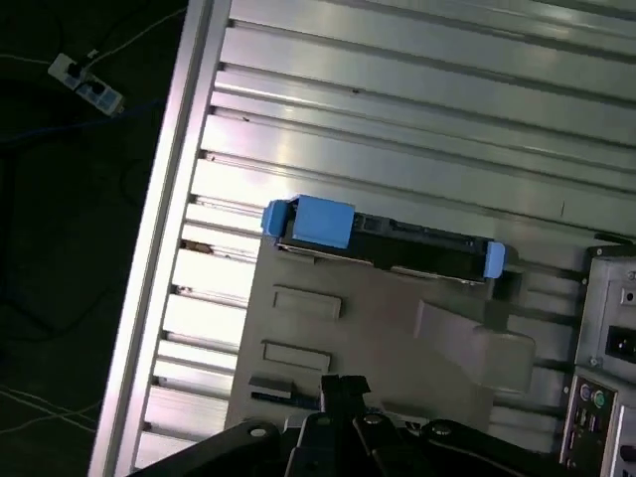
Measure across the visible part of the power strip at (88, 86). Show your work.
Physical size: about 23.0 cm
Edge pixels: (54, 62), (122, 110)
Size in the image = sqrt((122 - 54)^2 + (110 - 62)^2) = 83 px
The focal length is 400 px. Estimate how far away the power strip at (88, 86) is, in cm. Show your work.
Distance from the camera = focal length * physical size / size in the image = 400 * 23.0 / 83 = 110.8 cm
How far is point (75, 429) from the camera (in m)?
1.134
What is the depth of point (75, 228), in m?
1.137
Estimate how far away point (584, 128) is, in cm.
33.9
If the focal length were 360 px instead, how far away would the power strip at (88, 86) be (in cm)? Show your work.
Distance from the camera = focal length * physical size / size in the image = 360 * 23.0 / 83 = 99.8 cm
